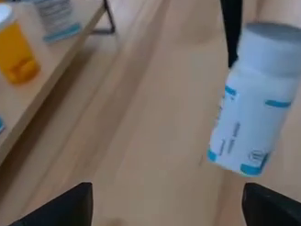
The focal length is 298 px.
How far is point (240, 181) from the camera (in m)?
0.248
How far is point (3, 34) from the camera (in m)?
0.268
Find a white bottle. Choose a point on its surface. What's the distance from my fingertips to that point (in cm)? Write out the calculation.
Where the fingertips would meet: pixel (173, 199), depth ≈ 11.0 cm
White bottle: pixel (257, 98), depth ≈ 16.2 cm
Forward = object depth − fingertip depth = 16.2 − 11.0 = 5.2 cm
Right of the fingertips ≈ 5.1 cm
Down from the fingertips ≈ -4.6 cm
Distance = √(forward² + right² + down²) = √(5.2² + 5.1² + (-4.6)²) = 8.6 cm
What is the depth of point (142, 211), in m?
0.248
